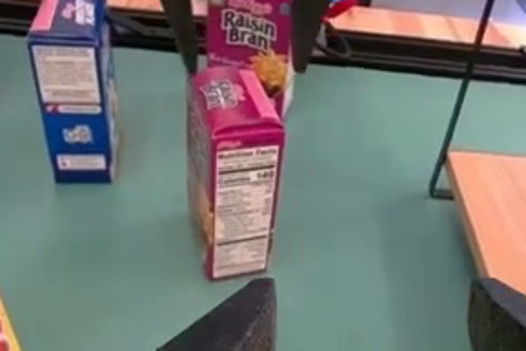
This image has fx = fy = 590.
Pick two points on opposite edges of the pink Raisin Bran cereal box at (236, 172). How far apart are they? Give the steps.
True span ≈ 13.1 cm
Endpoints: (236, 70), (236, 273)
Span in pixels = 273 − 70 = 203 px
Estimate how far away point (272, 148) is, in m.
0.335
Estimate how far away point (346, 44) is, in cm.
66.1
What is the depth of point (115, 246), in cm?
40.8
